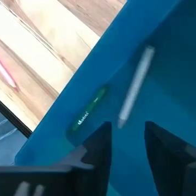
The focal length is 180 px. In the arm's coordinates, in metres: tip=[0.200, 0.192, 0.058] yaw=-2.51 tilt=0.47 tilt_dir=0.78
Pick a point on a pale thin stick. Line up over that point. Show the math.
Pale thin stick: at (135, 86)
Spot straight below the gripper: (157, 92)
Gap right in the image ≈ -0.019 m
Gap up in the image ≈ 0.004 m
Image right, in the arm's axes = (cos(yaw), sin(yaw)) = (cos(-2.51), sin(-2.51)) = (-0.807, -0.590)
Image up, in the arm's axes = (-sin(yaw), cos(yaw)) = (0.590, -0.807)
Move = gap right × image right + gap up × image up = -0.019 × (-0.807, -0.590) + 0.004 × (0.590, -0.807) = (0.018, 0.008) m
Goal = tip + move = (0.200, 0.192) + (0.018, 0.008) = (0.218, 0.200) m
Length of the move = √(0.018² + 0.008²) = 0.01970 m
Already lined up (within 0.02 m)? 0.01970 < 0.02, so yes
